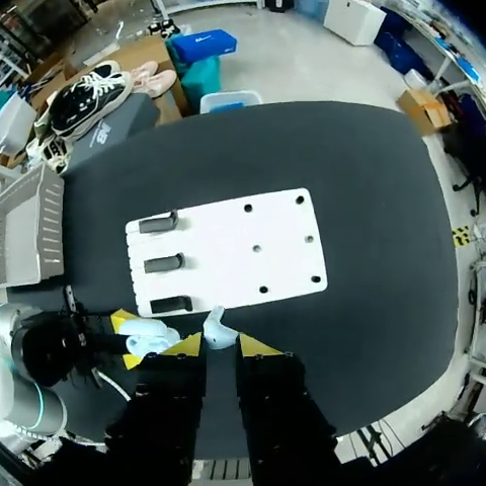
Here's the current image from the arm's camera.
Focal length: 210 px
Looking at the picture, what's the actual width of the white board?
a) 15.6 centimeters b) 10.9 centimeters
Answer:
a
